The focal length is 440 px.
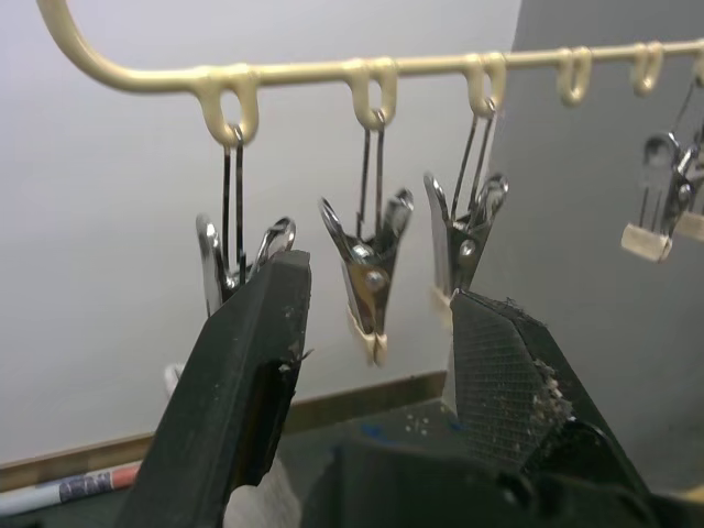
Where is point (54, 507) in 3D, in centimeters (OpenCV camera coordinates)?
(-58.3, 48.0, 83.3)

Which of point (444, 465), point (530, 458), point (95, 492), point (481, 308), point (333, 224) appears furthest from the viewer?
point (95, 492)

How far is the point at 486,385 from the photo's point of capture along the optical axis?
8.2 centimetres

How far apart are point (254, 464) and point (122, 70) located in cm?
14.8

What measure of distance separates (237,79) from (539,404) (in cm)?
14.1

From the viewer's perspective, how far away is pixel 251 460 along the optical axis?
6.3 cm

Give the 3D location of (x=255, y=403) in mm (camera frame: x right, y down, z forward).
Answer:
(-14, 20, 61)

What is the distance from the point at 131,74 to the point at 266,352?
13.4 centimetres

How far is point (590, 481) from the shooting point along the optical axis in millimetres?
63

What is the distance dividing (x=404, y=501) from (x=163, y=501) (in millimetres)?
25

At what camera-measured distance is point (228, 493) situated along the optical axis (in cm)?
4.7

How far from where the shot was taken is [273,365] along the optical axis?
2.57 inches

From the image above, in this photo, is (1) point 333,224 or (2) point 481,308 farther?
(1) point 333,224

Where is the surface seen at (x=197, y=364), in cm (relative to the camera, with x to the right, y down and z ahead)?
(-2.3, 1.5, 6.4)

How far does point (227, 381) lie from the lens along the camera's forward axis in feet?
0.198

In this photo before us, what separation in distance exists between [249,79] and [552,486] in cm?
15.3

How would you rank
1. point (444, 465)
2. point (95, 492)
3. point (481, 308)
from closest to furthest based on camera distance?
point (444, 465) < point (481, 308) < point (95, 492)

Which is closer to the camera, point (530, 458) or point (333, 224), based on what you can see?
point (530, 458)

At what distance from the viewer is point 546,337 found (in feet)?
0.256

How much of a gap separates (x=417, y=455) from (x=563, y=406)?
1.17 inches

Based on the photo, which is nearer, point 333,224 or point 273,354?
point 273,354

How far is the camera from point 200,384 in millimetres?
61

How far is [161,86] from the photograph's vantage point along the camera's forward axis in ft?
0.498
